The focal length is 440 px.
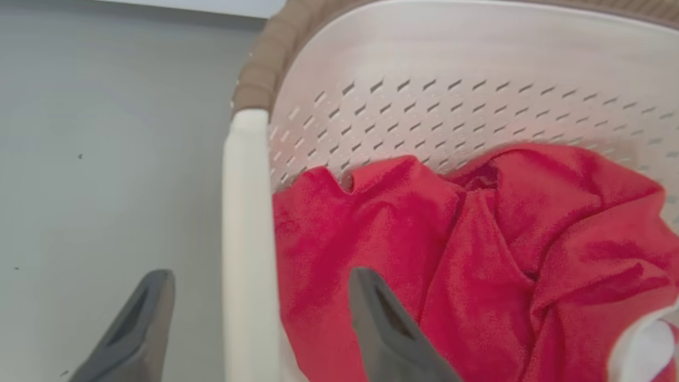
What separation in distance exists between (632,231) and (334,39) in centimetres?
16.8

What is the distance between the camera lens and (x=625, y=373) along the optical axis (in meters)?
0.185

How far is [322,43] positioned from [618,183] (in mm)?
176

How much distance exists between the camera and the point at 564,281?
210 mm

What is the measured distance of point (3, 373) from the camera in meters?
0.184

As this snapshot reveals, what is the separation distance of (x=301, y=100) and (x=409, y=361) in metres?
0.110

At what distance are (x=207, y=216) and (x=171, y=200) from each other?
0.022m

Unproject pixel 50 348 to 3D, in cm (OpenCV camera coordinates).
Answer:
(-14.4, 7.9, 19.5)

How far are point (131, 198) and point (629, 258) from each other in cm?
24.5

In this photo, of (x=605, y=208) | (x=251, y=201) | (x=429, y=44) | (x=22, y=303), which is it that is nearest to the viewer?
(x=251, y=201)

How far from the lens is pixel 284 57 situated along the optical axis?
119 millimetres

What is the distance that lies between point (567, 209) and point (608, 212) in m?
0.017

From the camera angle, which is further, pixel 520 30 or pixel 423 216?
pixel 423 216

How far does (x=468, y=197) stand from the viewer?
0.243m

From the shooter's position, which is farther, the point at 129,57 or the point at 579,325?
the point at 129,57

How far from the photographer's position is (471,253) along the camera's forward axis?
0.750 ft

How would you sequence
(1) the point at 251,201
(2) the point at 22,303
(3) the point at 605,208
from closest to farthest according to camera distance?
(1) the point at 251,201 → (2) the point at 22,303 → (3) the point at 605,208

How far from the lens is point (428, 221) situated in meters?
0.244

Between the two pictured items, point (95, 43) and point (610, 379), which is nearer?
point (610, 379)

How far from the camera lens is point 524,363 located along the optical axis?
0.684 ft

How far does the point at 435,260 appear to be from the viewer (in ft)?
0.791

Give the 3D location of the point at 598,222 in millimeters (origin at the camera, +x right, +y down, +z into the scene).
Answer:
(118, 15, 220)

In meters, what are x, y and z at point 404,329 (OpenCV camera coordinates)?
(0.012, 0.026, 0.083)
